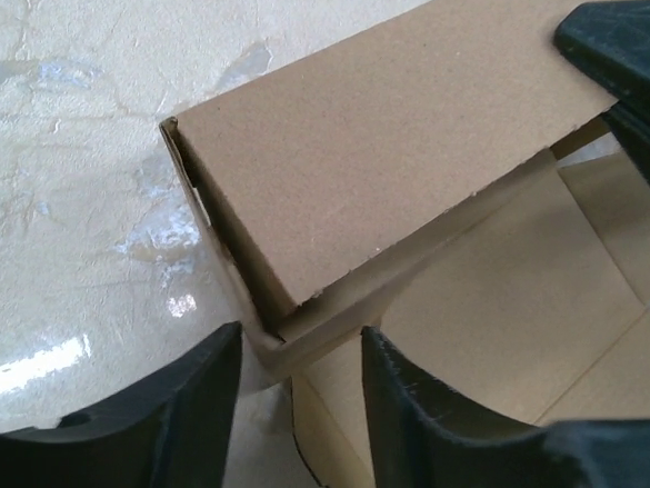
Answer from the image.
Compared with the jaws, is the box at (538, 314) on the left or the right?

right

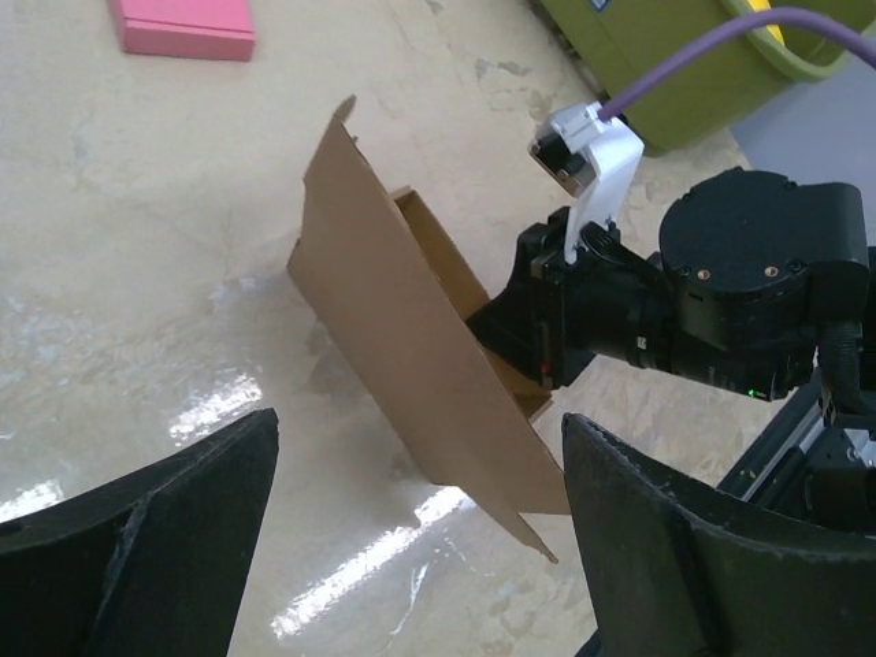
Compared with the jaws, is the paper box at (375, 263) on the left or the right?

left

